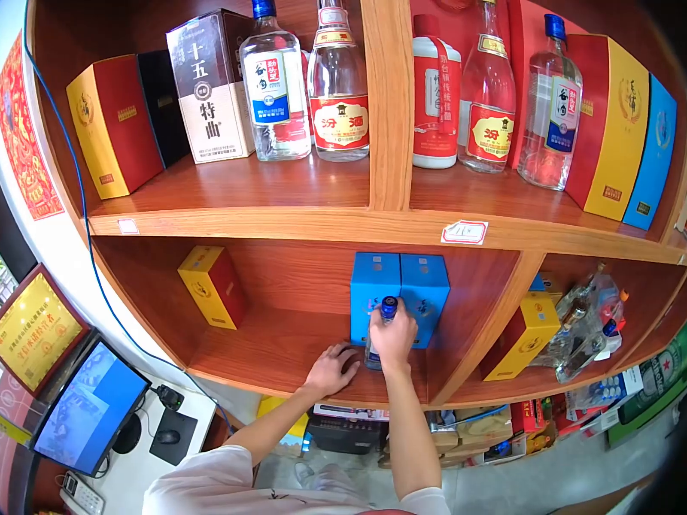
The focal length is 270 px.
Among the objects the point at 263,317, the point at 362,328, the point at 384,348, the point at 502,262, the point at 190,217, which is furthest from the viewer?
the point at 263,317

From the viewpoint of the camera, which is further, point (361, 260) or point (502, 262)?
point (361, 260)

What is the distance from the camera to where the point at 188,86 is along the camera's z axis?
0.907ft

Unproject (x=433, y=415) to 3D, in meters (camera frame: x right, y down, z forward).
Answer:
(0.317, 0.526, 0.740)

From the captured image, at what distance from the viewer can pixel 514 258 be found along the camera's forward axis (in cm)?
24.3

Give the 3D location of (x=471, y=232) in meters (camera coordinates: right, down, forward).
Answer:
(0.115, -0.022, 0.218)

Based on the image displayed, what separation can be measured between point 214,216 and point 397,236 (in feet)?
0.583

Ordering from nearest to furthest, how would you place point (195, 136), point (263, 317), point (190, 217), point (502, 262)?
point (190, 217), point (502, 262), point (195, 136), point (263, 317)

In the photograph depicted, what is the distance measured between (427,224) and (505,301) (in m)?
0.153

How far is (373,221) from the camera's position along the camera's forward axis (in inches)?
8.82

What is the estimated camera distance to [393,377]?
0.425 m

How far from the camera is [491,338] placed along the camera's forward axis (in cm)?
31.8

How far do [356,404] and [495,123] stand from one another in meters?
0.603

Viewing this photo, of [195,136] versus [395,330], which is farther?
[395,330]

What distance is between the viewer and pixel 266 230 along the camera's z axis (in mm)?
242

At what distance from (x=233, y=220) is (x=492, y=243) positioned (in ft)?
0.815

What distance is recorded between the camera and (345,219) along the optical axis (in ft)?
0.742

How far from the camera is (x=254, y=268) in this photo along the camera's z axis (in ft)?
2.226

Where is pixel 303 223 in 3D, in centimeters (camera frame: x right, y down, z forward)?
(-3.5, -3.1, 23.3)

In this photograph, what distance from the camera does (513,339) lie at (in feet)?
1.446

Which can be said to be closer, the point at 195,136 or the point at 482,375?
the point at 195,136

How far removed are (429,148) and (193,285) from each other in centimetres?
60.1

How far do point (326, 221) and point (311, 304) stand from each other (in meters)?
0.548
